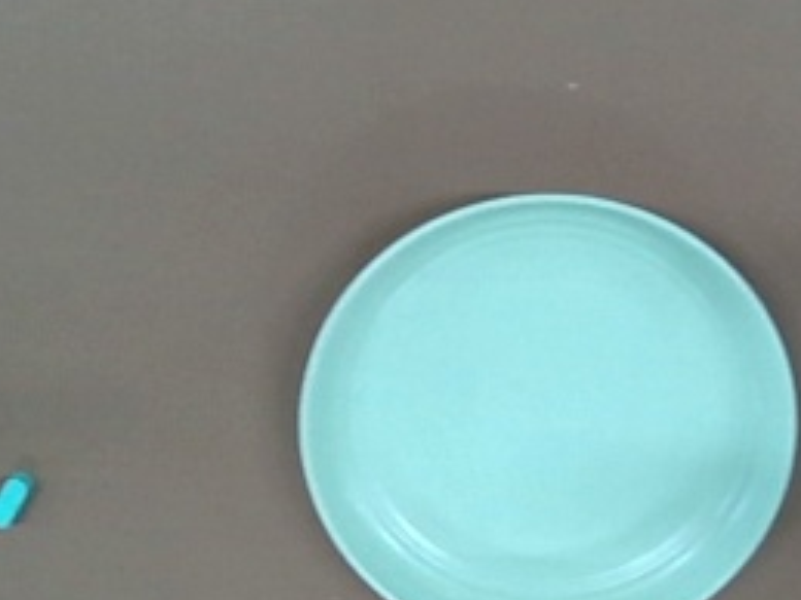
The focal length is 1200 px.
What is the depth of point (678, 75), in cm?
45.8
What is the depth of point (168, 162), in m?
0.467
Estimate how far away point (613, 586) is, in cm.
51.7
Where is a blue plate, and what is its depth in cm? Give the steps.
Location: (548, 428)
Edge pixels: (301, 423), (796, 423)
Size in pixels = 796 - 301 = 495 px
Physical size ≈ 19.8 cm
Distance from the camera = focal length × physical size / size in pixels = 1200 × 19.8 / 495 = 48.0 cm
